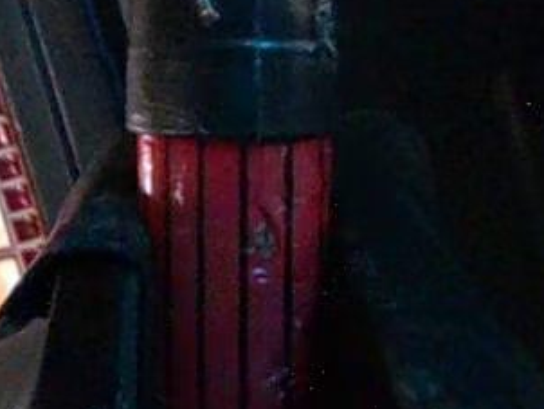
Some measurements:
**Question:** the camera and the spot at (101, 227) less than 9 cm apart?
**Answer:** yes

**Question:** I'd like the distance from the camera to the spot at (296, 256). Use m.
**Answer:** About 0.071 m.

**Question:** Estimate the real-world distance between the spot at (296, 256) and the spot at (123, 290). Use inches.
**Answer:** Looks like 0.7 in.

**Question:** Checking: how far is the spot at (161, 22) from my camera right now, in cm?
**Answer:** Depth: 6.6 cm.

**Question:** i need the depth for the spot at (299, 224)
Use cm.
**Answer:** 7.0 cm from the camera.

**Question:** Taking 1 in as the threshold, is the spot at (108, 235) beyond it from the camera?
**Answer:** yes

